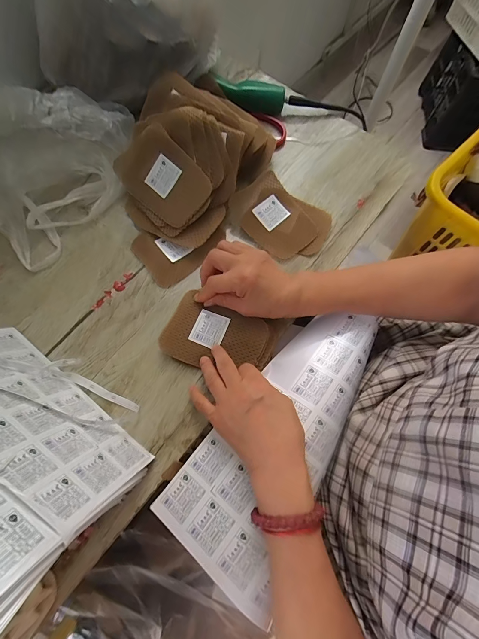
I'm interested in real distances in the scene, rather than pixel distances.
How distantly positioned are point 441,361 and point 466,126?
1428 mm

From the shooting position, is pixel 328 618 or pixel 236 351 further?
pixel 236 351

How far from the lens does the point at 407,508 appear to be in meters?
0.21

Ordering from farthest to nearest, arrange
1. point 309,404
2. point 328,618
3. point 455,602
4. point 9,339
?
point 9,339 > point 309,404 > point 328,618 > point 455,602

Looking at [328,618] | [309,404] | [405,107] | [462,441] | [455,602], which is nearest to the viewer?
[455,602]

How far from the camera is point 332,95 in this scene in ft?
4.65

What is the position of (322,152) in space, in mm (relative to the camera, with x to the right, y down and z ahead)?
(140, -282, 526)

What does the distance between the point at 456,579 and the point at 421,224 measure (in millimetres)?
811

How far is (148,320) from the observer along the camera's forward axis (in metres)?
0.42

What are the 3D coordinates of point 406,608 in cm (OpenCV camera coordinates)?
(9.8, 16.9, 18.2)

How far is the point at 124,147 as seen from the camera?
46.1 cm

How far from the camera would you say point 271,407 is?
29.9 centimetres

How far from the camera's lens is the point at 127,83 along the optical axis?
18.90 inches

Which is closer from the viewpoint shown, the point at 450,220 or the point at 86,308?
the point at 86,308

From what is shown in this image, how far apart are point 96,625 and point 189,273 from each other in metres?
0.61

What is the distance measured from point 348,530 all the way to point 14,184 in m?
0.61

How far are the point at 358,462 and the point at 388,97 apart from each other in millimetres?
1602

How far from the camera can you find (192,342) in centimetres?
39.4

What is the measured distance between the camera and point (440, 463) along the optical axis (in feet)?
0.68

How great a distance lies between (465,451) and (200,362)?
273mm

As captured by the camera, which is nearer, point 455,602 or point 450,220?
point 455,602

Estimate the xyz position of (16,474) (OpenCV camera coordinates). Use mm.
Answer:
(-178, 123, 248)

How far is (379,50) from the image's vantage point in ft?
4.83
